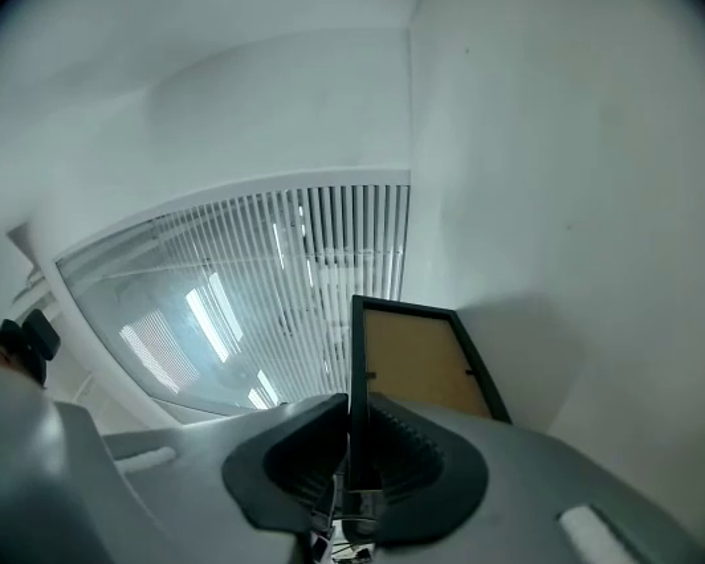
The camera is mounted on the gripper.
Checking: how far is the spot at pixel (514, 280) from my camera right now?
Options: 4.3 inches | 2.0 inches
4.3 inches
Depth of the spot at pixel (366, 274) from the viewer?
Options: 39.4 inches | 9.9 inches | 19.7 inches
19.7 inches
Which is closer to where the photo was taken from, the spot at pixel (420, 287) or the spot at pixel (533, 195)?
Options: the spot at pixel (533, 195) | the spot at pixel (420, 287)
the spot at pixel (533, 195)
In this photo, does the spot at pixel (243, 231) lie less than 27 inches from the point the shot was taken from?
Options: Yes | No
Yes
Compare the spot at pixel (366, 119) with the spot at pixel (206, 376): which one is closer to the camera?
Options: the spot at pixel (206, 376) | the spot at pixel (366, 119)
the spot at pixel (366, 119)
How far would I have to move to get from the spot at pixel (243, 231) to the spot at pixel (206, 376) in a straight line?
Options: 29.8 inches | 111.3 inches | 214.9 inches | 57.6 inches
29.8 inches
